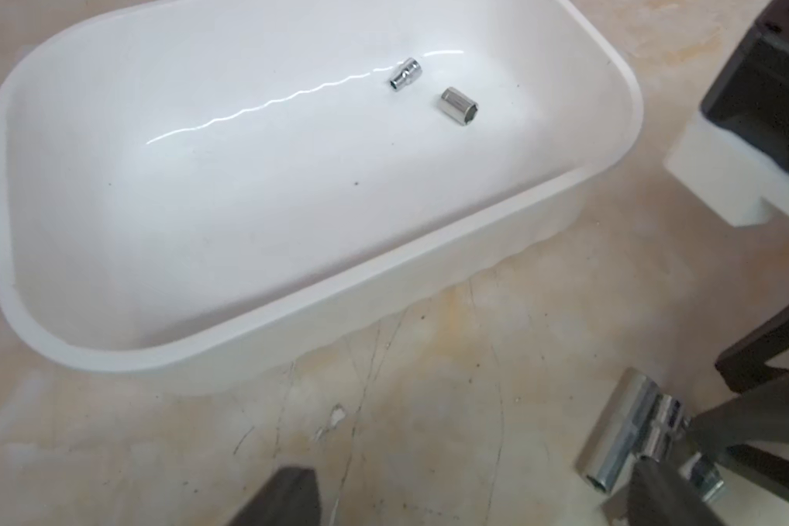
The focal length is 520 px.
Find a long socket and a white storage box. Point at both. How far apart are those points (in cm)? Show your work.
Long socket: at (620, 429), depth: about 20.9 cm
White storage box: at (23, 236), depth: about 17.3 cm
Gap in the image plane: about 22.1 cm
Depth gap = 20.9 - 17.3 = 3.6 cm
Distance = sqrt(gap in the image plane^2 + depth gap^2) = sqrt(22.1^2 + 3.6^2) = 22.4 cm
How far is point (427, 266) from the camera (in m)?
0.190
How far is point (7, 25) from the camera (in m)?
0.319
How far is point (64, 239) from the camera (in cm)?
20.0
